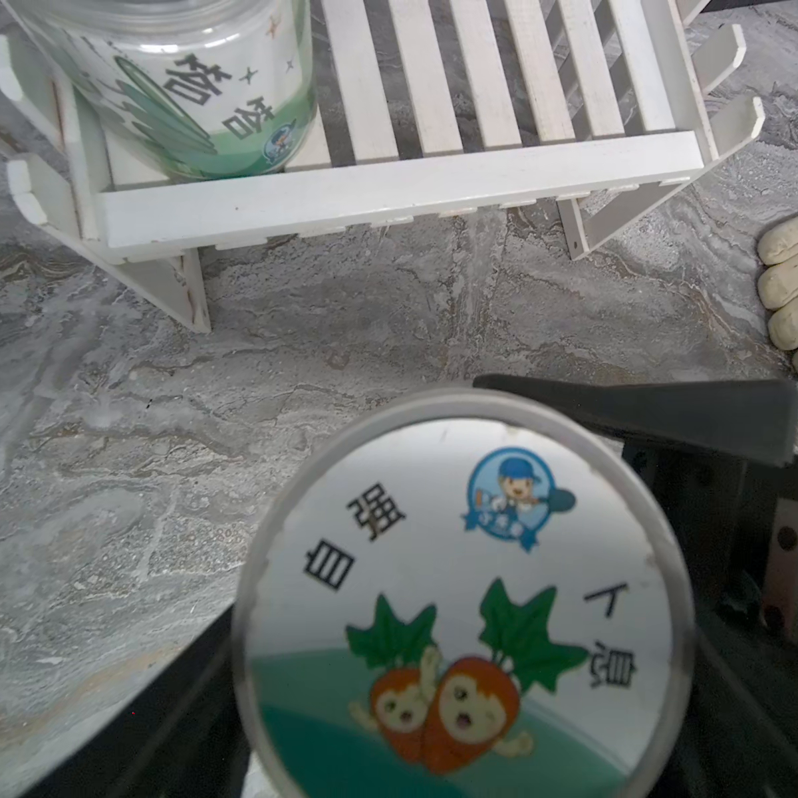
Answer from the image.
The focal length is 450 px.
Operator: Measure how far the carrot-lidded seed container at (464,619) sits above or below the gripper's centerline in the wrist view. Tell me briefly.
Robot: 0.7 in up in the wrist view.
